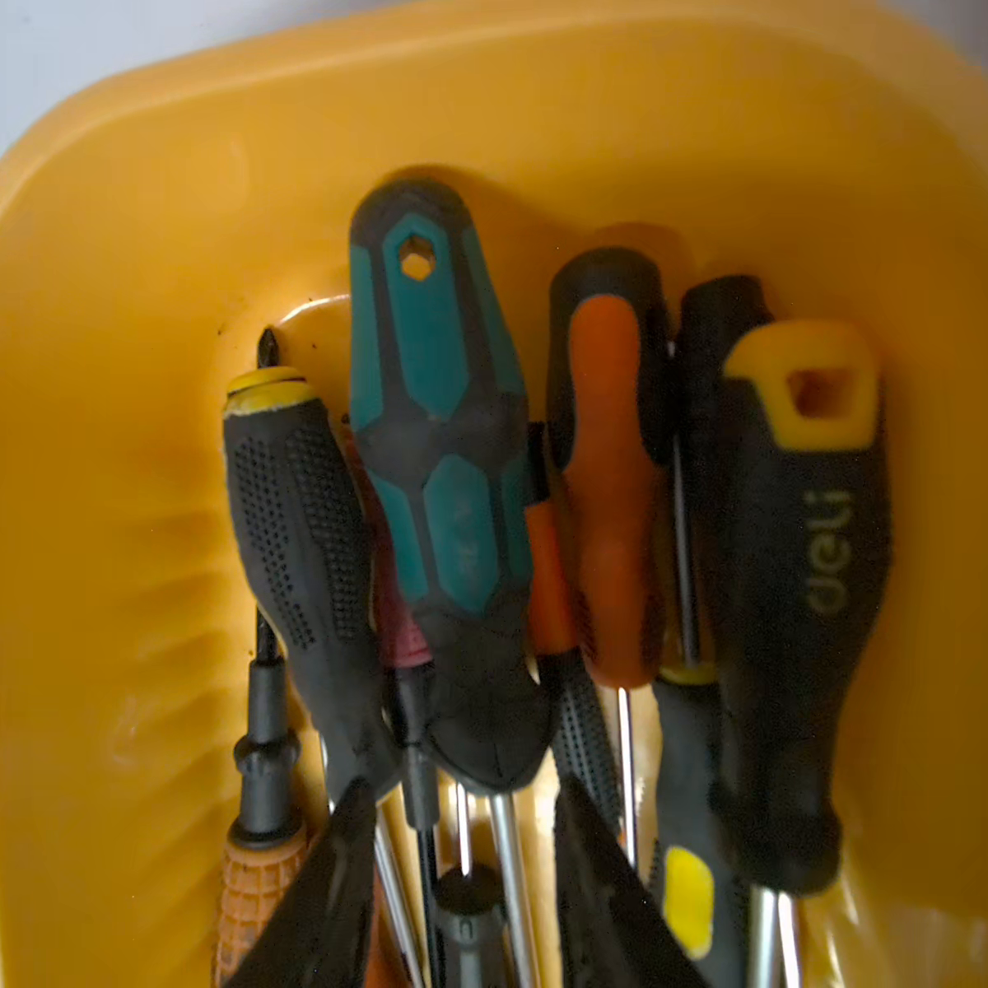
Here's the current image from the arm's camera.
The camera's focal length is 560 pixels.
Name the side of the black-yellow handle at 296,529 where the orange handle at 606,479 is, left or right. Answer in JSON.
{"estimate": "right"}
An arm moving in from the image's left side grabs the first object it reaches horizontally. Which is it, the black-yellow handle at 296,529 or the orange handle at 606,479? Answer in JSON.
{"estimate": "the black-yellow handle"}
